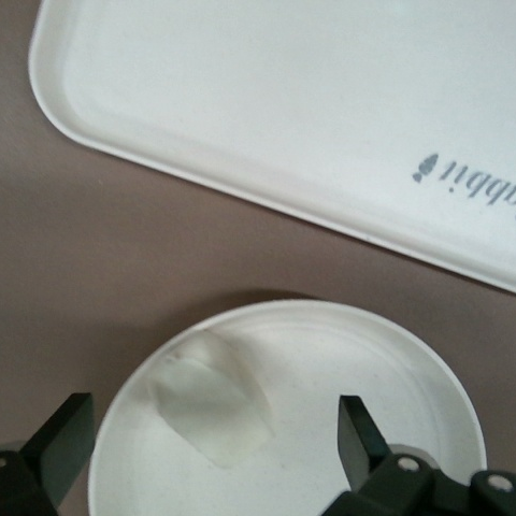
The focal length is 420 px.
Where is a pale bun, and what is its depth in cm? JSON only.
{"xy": [217, 406], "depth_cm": 20.1}
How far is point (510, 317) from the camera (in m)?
0.23
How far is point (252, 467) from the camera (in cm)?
22.7
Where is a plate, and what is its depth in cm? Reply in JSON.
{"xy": [388, 387], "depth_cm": 22.2}
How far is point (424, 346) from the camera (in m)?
0.20
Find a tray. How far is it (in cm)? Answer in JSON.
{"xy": [325, 118], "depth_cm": 20.3}
